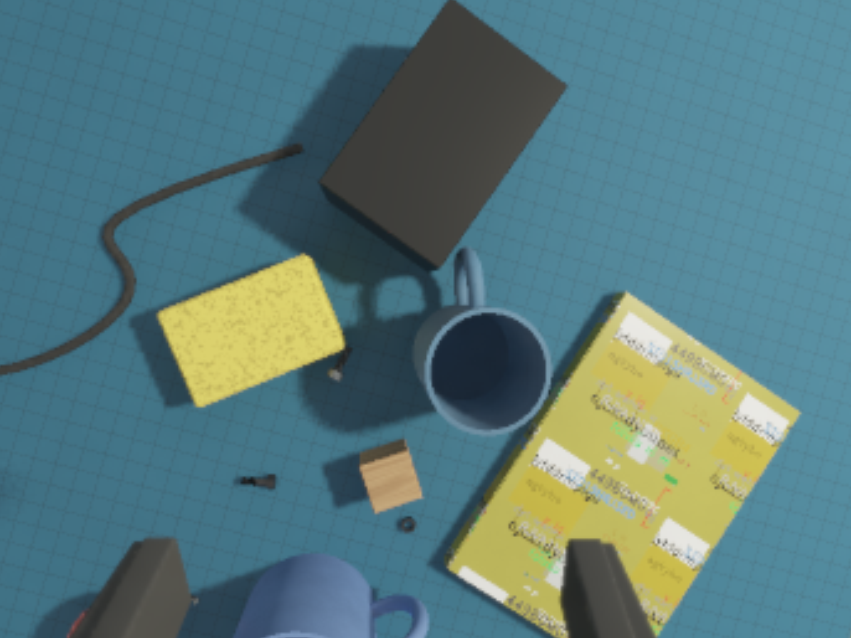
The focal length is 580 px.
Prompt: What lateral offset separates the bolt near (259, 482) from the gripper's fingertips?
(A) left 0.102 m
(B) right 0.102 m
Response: (A) left 0.102 m

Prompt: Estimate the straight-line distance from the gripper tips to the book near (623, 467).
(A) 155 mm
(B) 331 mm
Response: (B) 331 mm

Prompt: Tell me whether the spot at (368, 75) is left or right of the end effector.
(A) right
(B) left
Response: (B) left

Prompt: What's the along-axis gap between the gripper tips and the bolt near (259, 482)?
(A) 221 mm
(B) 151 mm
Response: (A) 221 mm

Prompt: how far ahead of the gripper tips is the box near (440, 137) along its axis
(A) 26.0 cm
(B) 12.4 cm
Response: (A) 26.0 cm

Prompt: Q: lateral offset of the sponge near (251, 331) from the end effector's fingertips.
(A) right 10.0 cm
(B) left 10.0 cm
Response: (B) left 10.0 cm

